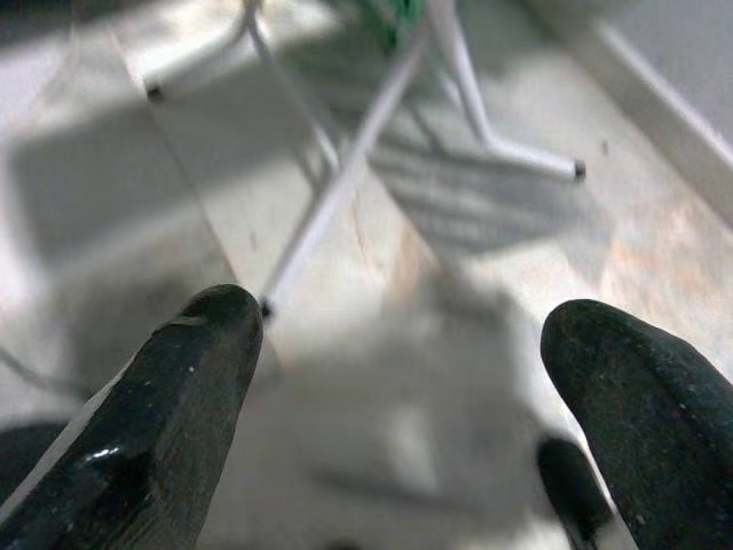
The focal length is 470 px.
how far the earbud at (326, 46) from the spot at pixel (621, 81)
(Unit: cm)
This image doesn't seem to have an earbud in it.
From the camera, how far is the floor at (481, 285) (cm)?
73.2 centimeters.
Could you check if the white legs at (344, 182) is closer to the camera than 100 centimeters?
Yes.
